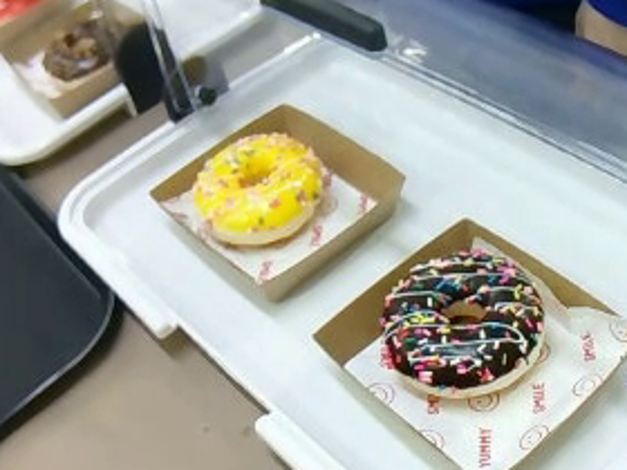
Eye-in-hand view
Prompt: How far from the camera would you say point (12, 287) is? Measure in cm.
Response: ~60.1 cm

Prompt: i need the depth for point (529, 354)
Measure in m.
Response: ~0.429 m

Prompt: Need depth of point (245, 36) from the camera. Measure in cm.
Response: ~66.5 cm

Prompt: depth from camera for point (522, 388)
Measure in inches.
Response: ~17.3 in

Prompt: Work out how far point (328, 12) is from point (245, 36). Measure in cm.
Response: ~28.5 cm

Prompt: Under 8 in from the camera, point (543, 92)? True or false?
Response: false

